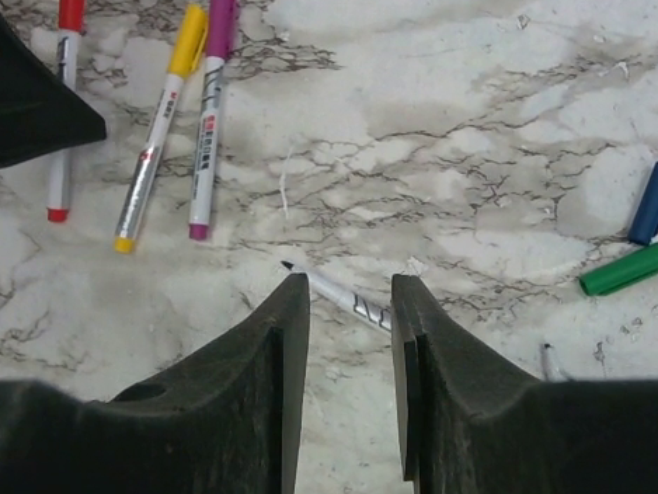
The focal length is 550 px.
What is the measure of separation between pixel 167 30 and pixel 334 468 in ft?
0.836

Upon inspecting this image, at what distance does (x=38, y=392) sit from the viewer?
0.120 feet

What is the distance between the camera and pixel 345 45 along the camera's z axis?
299mm

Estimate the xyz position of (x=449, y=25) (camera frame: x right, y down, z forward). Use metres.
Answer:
(0.066, -0.121, 0.291)

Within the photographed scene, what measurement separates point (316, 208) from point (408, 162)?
0.054 meters

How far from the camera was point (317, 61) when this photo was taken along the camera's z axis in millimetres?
301

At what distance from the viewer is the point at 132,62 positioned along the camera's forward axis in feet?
1.047

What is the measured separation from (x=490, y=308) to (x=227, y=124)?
171mm

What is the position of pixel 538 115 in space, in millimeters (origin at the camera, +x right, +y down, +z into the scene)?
(110, -69, 278)

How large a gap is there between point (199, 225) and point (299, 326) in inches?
6.99

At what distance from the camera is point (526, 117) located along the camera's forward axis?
27.9 centimetres

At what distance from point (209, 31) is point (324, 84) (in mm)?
71

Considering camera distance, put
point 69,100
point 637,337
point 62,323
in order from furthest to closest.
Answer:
point 62,323, point 69,100, point 637,337

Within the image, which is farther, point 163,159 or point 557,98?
point 163,159

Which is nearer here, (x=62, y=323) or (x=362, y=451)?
(x=362, y=451)

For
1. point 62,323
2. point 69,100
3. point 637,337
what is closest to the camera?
point 637,337

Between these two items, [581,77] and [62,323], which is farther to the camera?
[62,323]

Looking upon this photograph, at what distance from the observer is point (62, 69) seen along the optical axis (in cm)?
29.8

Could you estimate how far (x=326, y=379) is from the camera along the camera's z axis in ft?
0.929

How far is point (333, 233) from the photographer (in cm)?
29.0

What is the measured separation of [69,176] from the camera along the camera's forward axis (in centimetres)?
31.2

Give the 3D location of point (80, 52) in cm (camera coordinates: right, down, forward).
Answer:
(-14.3, -11.3, 32.5)

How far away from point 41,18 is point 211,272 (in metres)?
0.186
